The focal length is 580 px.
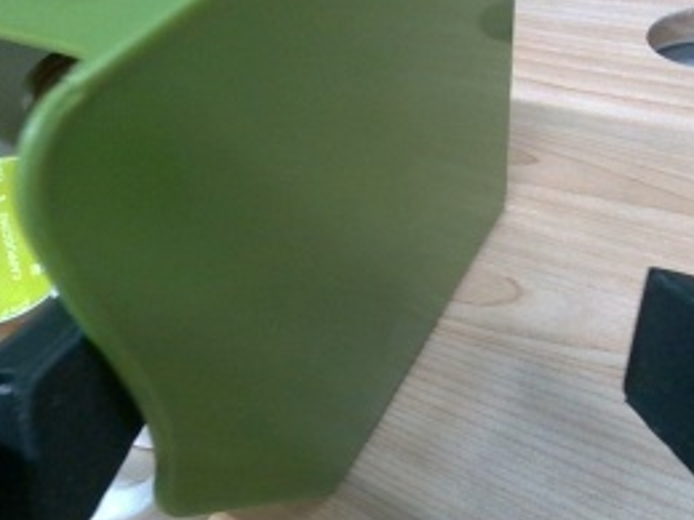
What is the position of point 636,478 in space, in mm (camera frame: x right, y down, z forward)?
(73, 55, 146)

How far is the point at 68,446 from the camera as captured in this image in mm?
65

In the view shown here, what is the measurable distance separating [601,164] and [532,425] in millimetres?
111

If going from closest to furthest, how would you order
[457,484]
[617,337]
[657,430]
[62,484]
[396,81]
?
[62,484] → [657,430] → [396,81] → [457,484] → [617,337]

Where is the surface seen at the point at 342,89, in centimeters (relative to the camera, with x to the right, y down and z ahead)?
(-0.1, -2.9, 9.8)

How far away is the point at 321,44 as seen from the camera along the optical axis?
89mm

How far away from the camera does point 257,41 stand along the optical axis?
7.6 cm

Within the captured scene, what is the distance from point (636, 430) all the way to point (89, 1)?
0.16 metres

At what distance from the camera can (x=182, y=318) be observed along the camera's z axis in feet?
0.27

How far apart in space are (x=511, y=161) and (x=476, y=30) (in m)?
0.10

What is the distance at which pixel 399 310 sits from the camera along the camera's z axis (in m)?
0.15

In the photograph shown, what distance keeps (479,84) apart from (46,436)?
12.9 centimetres

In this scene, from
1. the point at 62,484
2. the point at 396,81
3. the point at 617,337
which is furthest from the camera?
the point at 617,337

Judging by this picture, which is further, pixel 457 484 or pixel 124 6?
pixel 457 484

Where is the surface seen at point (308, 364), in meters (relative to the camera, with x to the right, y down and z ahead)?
(-0.008, 0.021, 0.119)

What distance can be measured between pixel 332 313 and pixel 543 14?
244 millimetres

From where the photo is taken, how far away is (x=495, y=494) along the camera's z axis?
0.15 meters

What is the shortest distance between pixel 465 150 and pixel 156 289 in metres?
0.11

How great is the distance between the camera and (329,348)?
12.4 cm

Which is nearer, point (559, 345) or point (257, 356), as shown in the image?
point (257, 356)

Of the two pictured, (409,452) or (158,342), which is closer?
(158,342)

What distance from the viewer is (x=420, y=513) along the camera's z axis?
0.487 ft

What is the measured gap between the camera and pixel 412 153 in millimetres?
130
